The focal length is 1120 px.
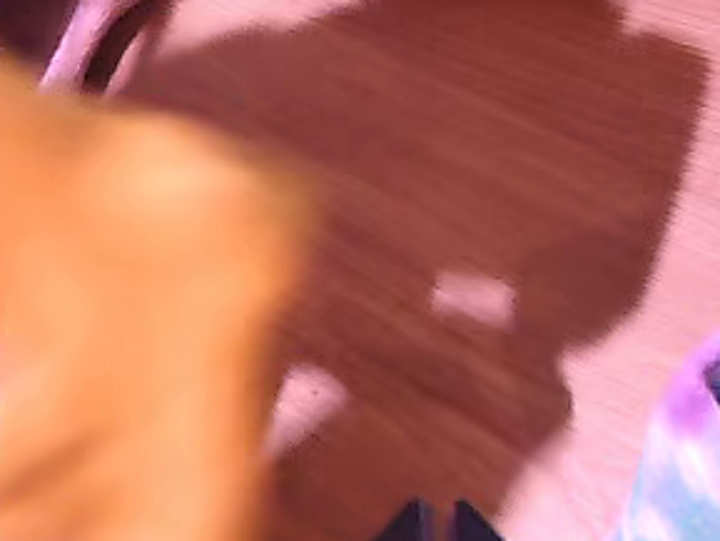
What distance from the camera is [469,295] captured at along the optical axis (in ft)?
0.990

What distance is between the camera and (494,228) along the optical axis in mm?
308

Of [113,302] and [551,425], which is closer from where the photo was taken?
[113,302]

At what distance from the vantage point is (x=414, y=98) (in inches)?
13.17

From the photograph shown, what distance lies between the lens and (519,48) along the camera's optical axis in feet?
1.088

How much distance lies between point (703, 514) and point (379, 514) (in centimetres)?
9.8

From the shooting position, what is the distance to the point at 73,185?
0.182 metres

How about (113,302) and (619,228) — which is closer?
(113,302)

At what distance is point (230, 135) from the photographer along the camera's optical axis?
13.70 inches

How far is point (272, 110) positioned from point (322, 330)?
0.077 metres

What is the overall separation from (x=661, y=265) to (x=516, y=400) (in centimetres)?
5.2

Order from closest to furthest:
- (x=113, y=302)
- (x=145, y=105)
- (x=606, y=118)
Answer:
(x=113, y=302), (x=606, y=118), (x=145, y=105)

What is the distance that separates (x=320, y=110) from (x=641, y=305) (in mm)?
116

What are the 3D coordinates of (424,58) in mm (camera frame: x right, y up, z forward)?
(20, 64, 340)

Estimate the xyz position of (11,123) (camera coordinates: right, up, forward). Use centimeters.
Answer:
(-5.4, 2.3, 18.0)

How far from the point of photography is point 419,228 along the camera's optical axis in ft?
1.035

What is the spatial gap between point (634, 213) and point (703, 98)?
3.9cm

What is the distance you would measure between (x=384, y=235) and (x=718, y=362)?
13.2 cm

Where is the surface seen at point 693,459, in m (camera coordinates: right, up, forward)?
(0.061, -0.035, 0.204)

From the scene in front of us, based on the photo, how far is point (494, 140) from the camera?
32.1cm

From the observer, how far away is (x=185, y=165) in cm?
18.5

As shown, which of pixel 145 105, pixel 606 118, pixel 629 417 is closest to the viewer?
pixel 629 417

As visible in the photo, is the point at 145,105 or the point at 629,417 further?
the point at 145,105
